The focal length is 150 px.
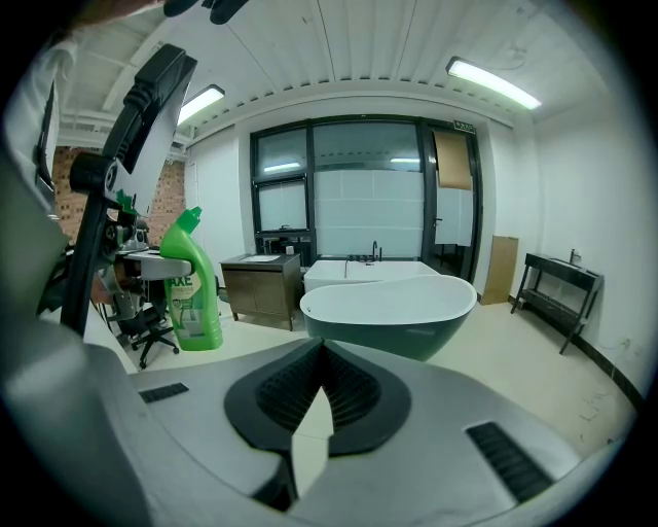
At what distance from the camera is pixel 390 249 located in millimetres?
2050

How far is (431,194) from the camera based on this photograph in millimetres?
1713

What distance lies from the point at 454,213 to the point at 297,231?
223.4 centimetres

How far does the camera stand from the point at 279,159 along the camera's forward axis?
196.8 centimetres

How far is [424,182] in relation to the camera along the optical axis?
1728 mm

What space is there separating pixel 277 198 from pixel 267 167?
1.704 feet

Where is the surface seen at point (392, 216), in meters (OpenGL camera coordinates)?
(0.883, 0.615, -1.934)

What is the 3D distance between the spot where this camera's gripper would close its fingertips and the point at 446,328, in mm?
926

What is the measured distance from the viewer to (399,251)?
2.04 meters

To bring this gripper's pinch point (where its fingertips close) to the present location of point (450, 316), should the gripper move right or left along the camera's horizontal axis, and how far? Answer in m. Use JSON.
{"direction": "right", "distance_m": 0.670}

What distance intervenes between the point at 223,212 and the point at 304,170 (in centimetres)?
131.0

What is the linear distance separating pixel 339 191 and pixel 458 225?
5.717 feet

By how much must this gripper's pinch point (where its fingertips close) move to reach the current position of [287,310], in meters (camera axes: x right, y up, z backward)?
(-0.369, -0.409, -1.325)

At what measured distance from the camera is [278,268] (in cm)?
132.4

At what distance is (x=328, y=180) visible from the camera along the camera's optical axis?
6.370 ft

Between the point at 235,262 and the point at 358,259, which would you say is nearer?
the point at 235,262

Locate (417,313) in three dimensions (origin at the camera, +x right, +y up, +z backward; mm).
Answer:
(801, -446, -1201)

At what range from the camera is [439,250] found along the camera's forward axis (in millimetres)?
1907

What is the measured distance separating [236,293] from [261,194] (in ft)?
4.97

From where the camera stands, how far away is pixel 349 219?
80.13 inches

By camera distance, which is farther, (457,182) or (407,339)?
(457,182)

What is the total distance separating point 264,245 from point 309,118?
1.95 meters

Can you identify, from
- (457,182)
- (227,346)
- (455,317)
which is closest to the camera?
(455,317)

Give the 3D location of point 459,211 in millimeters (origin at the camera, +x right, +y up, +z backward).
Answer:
(1853, 712, -1710)

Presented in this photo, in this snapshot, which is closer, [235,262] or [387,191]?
[235,262]

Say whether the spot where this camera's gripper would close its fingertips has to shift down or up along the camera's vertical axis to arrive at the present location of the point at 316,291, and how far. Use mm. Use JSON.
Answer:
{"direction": "down", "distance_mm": 197}

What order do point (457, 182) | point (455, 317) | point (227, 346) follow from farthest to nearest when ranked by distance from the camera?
point (457, 182), point (227, 346), point (455, 317)
